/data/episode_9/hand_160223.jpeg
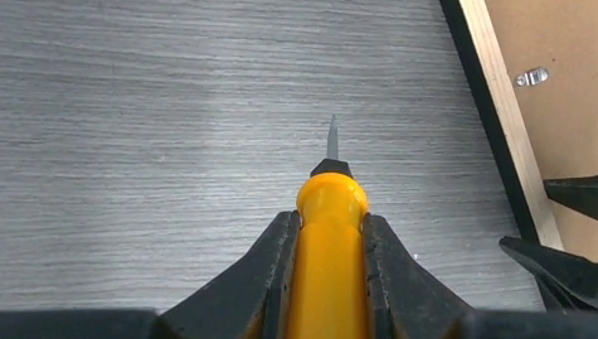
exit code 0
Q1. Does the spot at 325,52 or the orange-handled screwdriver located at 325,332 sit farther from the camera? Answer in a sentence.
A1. The spot at 325,52 is the farther one.

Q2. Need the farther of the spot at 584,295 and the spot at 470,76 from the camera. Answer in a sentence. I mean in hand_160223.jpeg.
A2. The more distant is the spot at 470,76.

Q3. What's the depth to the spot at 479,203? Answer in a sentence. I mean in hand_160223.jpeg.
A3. It's roughly 13.2 inches from the lens.

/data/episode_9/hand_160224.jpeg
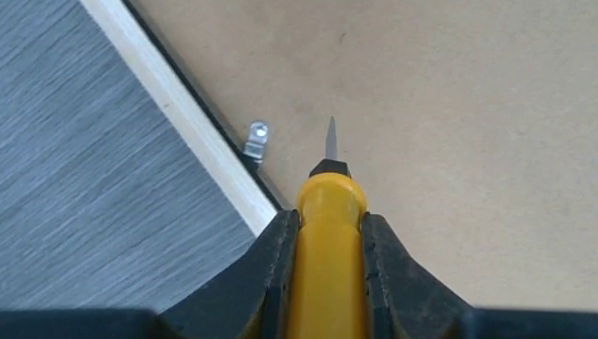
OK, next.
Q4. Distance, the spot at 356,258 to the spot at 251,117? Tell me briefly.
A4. Somewhere around 5.1 inches.

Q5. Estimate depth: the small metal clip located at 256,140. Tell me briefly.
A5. About 9.4 inches from the camera.

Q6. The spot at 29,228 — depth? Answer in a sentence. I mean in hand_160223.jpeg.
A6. I'd say 10.8 inches.

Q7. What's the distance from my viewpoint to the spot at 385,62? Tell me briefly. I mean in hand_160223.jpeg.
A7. 12.0 inches.

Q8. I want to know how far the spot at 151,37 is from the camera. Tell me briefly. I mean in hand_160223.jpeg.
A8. Approximately 10.7 inches.

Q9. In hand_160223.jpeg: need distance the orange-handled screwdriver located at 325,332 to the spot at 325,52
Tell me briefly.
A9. About 8.7 inches, straight-line.

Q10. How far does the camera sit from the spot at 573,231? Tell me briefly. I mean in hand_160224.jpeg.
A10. Somewhere near 8.6 inches.

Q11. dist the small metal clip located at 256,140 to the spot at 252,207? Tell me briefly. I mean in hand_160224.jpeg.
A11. Best guess: 1.1 inches.

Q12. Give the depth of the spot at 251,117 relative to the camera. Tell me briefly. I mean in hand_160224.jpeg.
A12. Approximately 9.3 inches.

